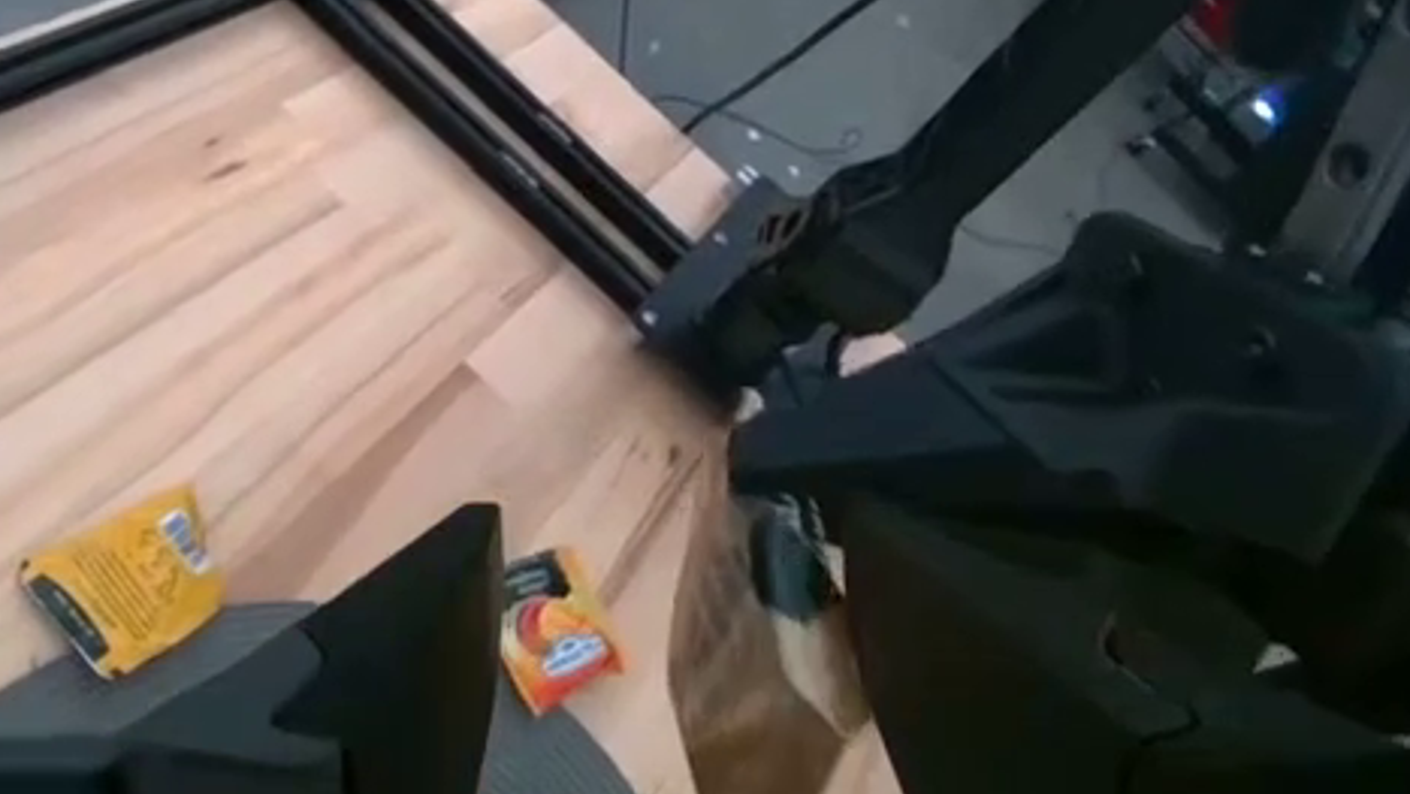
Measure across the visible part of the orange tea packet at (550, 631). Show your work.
Actual size ≈ 6.8 cm
Edges: (519, 562), (576, 686)
Size in the image = √((576 - 519)² + (686 - 562)²) = 136 px
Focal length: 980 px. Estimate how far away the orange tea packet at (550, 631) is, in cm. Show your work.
Distance = focal length × actual size / size in the image = 980 × 6.8 / 136 = 49.0 cm
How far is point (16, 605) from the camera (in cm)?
38.3
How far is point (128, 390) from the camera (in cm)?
44.7
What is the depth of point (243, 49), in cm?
58.2
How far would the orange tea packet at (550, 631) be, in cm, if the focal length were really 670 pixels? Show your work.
Distance = focal length × actual size / size in the image = 670 × 6.8 / 136 = 33.5 cm
